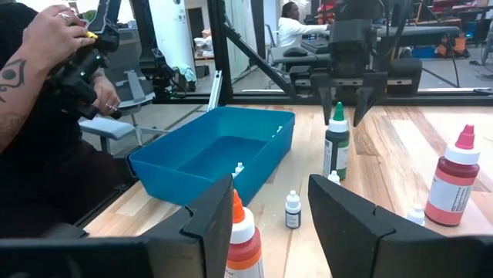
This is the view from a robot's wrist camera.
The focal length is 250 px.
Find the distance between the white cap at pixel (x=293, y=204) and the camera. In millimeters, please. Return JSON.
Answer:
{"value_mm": 298}
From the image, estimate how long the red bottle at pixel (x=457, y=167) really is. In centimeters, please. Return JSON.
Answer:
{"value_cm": 11.8}
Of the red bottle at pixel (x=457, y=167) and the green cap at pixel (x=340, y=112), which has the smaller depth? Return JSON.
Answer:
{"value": "red bottle"}
